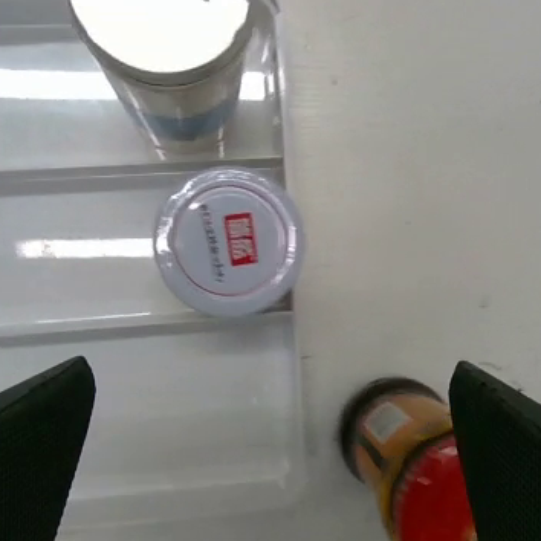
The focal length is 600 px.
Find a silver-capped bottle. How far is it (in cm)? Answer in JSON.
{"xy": [161, 25], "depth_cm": 18.0}
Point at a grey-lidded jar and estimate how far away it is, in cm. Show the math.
Position in the image: (228, 240)
Endpoints: (155, 241), (304, 241)
Size in pixels = 304 − 155 = 149 px
Actual size ≈ 6.0 cm
Depth = focal length × actual size / size in pixels = 600 × 6.0 / 149 = 24.2 cm
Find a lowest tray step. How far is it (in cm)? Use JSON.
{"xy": [181, 414], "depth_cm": 34.2}
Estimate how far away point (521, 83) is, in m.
0.353
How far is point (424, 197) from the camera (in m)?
0.352
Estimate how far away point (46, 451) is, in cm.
12.5
